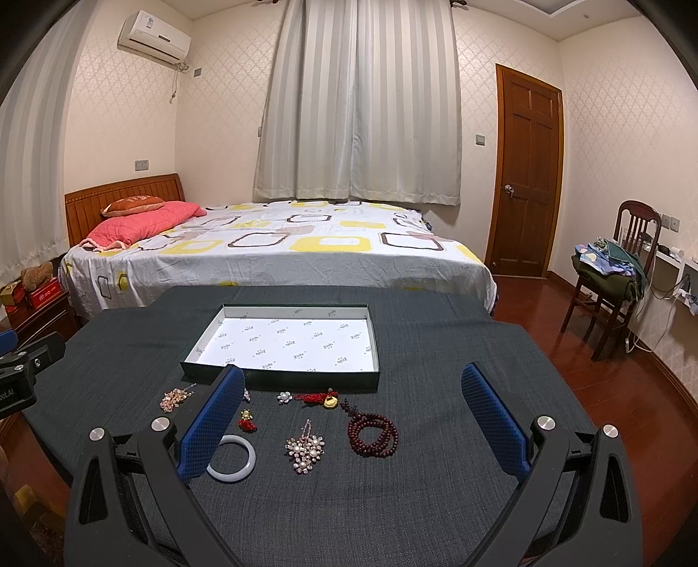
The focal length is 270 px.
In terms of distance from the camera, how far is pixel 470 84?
5.235 ft

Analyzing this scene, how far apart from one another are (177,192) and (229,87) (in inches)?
42.53

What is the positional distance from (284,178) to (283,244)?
1.370 metres

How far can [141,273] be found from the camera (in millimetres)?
800

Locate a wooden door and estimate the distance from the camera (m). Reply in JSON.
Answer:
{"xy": [528, 175], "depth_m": 1.889}

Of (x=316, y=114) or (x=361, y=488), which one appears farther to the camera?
(x=316, y=114)

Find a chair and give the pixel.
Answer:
(611, 279)

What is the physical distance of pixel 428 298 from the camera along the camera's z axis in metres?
0.706

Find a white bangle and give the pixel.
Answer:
(232, 457)

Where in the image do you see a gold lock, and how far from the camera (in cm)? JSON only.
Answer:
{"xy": [328, 401], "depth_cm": 35.8}

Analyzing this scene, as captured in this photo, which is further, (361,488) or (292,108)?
(292,108)

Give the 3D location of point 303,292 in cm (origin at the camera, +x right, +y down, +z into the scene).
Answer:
(-13.5, 0.1, 72.8)

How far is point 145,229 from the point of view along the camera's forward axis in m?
1.127

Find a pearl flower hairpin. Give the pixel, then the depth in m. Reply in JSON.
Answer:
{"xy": [306, 449], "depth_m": 0.282}

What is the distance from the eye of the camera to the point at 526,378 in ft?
1.280

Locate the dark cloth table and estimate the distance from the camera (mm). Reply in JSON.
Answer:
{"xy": [436, 480], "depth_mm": 244}

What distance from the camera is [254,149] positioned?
1.922m

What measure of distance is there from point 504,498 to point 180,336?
0.633m

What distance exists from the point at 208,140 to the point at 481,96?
243.6 centimetres

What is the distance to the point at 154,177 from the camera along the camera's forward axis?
64.14 inches

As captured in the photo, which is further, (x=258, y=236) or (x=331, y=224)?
(x=331, y=224)

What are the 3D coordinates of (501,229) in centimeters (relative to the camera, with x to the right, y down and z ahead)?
(135.0, -57.7, 212.4)

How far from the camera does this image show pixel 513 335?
512 millimetres
